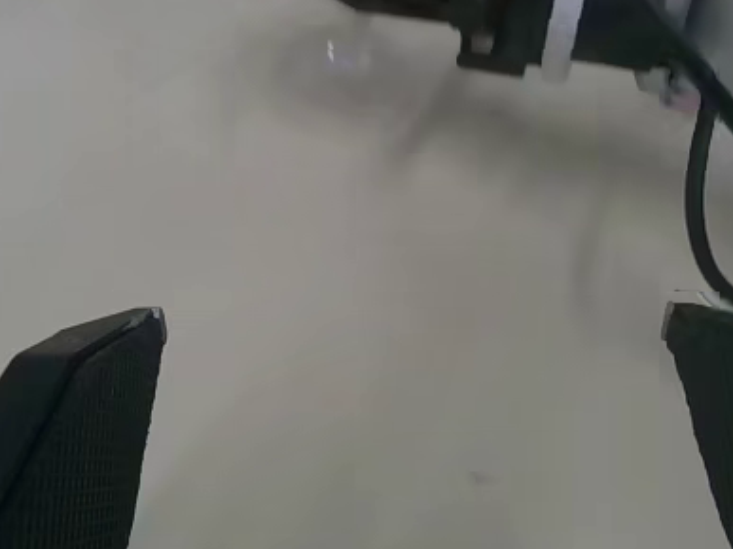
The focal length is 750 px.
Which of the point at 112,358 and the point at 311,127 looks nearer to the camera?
the point at 112,358

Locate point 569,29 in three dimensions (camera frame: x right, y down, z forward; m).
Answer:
(0.075, -0.091, 0.276)

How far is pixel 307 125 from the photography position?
0.34m

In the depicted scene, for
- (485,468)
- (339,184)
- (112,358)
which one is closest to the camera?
(112,358)

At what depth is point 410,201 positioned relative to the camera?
1.019 ft

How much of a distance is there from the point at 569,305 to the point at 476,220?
0.175 feet

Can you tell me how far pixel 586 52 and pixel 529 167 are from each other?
0.06 m

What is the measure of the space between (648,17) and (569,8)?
28 millimetres

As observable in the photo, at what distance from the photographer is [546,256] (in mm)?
293

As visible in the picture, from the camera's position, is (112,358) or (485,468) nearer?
(112,358)

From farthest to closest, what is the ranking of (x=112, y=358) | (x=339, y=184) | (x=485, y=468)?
(x=339, y=184) > (x=485, y=468) > (x=112, y=358)

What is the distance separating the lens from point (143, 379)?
0.10 meters

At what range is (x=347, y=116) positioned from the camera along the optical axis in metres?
0.35

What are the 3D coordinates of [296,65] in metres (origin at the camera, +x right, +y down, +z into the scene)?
(-0.034, -0.105, 0.377)

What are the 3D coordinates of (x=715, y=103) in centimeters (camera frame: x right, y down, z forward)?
(12.2, -6.0, 26.2)

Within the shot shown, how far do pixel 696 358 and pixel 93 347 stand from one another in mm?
73

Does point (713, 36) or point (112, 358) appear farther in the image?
point (713, 36)

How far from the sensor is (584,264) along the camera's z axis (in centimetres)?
29.2

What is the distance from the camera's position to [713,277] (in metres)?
0.27

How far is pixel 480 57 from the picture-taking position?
0.30m

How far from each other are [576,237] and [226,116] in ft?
0.53

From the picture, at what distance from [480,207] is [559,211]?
0.03 m

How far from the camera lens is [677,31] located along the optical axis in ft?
0.86
